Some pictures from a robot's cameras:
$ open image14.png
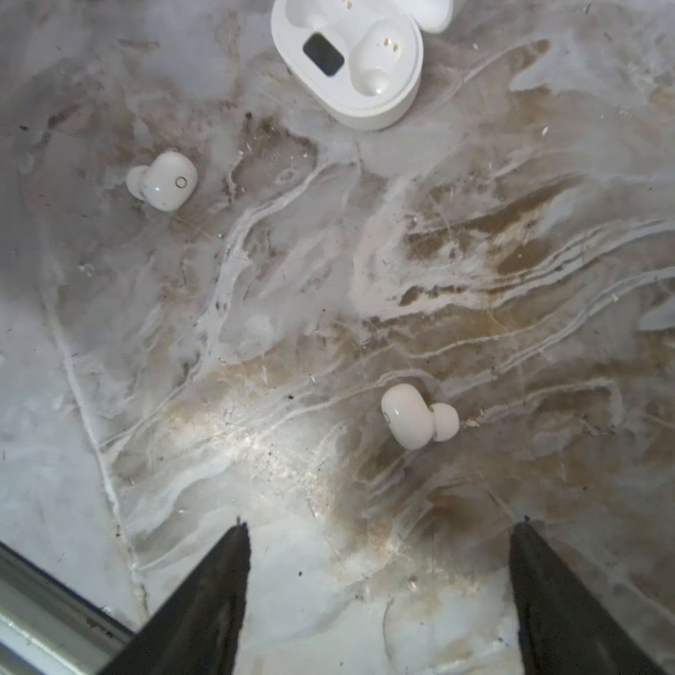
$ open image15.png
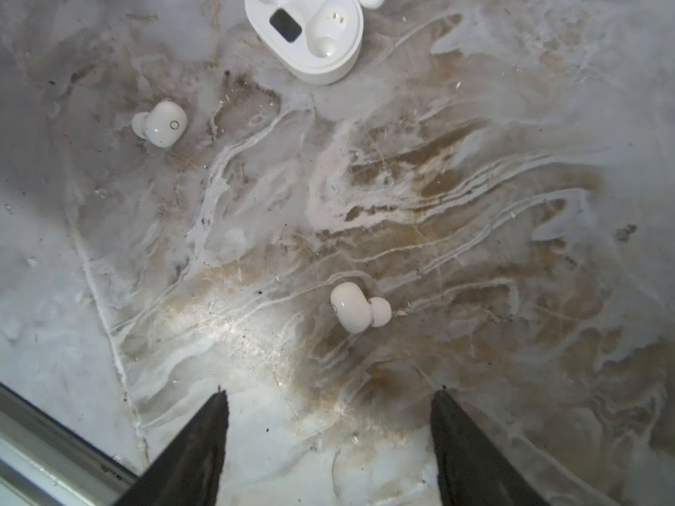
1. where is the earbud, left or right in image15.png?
Left
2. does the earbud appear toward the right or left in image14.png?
Left
